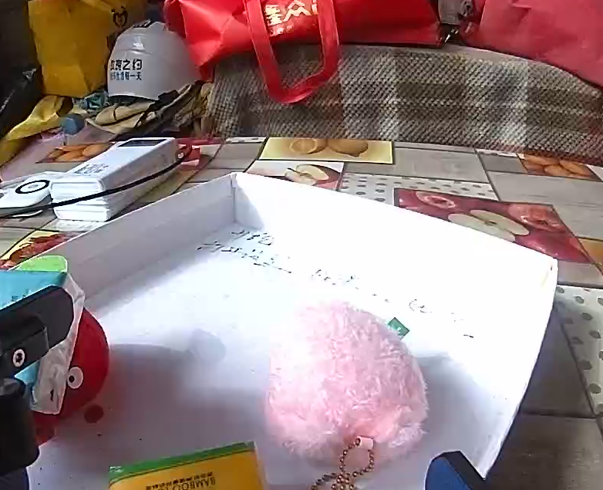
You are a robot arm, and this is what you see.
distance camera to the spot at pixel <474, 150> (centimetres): 56
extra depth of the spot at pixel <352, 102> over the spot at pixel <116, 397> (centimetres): 50
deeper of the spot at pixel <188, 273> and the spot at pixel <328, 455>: spot at pixel <188, 273>
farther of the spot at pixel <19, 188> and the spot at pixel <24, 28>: spot at pixel <24, 28>
